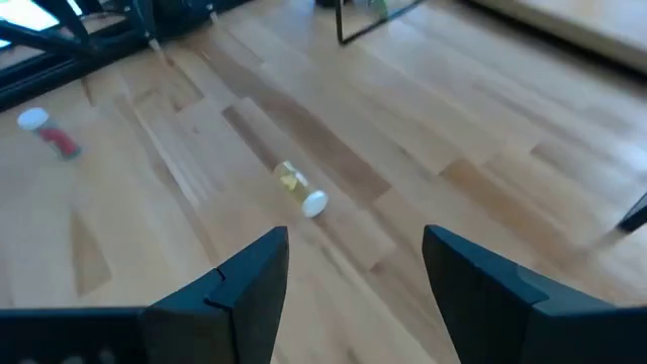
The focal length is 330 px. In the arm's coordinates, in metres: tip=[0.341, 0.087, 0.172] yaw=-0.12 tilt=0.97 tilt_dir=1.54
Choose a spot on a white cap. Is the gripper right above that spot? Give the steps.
White cap: pixel (34, 116)
Spot straight below the gripper: (374, 336)
Gap right in the image ~ -0.348 m
Gap up in the image ~ 0.213 m
Image right, in the arm's axes = (cos(yaw), sin(yaw)) = (cos(-0.12), sin(-0.12)) = (0.993, -0.120)
Image up, in the arm's axes = (-sin(yaw), cos(yaw)) = (0.120, 0.993)
Move = gap right * image right + gap up * image up = -0.348 * (0.993, -0.120) + 0.213 * (0.120, 0.993) = (-0.320, 0.253) m
Goal = tip + move = (0.341, 0.087) + (-0.320, 0.253) = (0.021, 0.340) m
Distance to move = sqrt((-0.320)**2 + 0.253**2) = 0.408 m
Lined up (within 0.02 m)? 0.408 >= 0.02, so no
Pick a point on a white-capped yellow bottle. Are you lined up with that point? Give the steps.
White-capped yellow bottle: pixel (310, 196)
Spot straight below the gripper: (374, 336)
Gap right in the image ~ -0.050 m
Gap up in the image ~ 0.121 m
Image right, in the arm's axes = (cos(yaw), sin(yaw)) = (cos(-0.12), sin(-0.12)) = (0.993, -0.120)
Image up, in the arm's axes = (-sin(yaw), cos(yaw)) = (0.120, 0.993)
Move = gap right * image right + gap up * image up = -0.050 * (0.993, -0.120) + 0.121 * (0.120, 0.993) = (-0.035, 0.126) m
Goal = tip + move = (0.341, 0.087) + (-0.035, 0.126) = (0.306, 0.213) m
Distance to move = sqrt((-0.035)**2 + 0.126**2) = 0.131 m
Lined up (within 0.02 m)? 0.131 >= 0.02, so no
